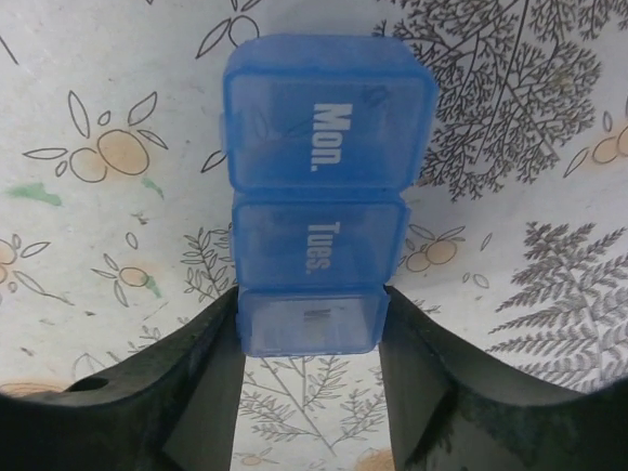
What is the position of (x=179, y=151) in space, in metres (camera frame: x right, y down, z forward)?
(-0.033, -0.021, 0.115)

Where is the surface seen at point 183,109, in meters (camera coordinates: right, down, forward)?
(-0.030, -0.029, 0.108)

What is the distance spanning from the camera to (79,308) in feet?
0.484

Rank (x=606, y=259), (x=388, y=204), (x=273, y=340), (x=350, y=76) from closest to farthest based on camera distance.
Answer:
(x=350, y=76) → (x=388, y=204) → (x=273, y=340) → (x=606, y=259)

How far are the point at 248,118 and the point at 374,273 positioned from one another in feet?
0.170

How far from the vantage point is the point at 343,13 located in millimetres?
97

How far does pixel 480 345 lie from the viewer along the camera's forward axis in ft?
0.592

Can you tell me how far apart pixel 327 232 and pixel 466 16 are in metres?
0.056

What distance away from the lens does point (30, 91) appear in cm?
10.2

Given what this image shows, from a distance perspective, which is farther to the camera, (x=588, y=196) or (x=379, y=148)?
(x=588, y=196)

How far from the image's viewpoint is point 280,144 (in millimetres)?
93

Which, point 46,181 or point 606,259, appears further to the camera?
point 606,259

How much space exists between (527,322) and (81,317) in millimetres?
156

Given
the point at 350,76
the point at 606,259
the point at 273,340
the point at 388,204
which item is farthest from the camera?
the point at 606,259

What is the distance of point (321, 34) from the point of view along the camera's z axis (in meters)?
0.100

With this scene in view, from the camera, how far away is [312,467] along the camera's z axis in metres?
0.237

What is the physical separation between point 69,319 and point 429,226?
0.385ft

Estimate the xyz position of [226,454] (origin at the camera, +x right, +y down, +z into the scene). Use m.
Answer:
(-0.021, 0.052, 0.112)

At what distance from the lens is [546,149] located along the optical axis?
12.4cm

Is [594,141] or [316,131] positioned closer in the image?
[316,131]

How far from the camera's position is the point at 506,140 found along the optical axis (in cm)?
12.1

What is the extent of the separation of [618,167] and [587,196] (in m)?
0.011

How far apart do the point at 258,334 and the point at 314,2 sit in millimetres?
82
